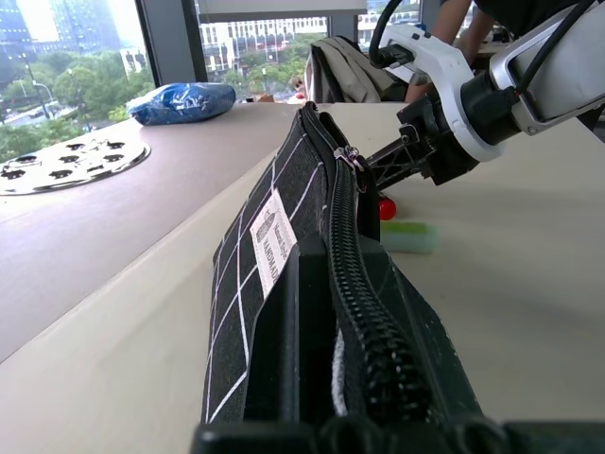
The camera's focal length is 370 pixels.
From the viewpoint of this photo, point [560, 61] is 0.20 m away.
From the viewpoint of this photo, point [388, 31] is 0.26 m away.
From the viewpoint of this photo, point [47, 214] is 0.36 m away.
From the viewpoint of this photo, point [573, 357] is 0.18 m away.
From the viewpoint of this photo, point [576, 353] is 0.18 m away.
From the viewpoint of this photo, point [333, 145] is 0.15 m away.
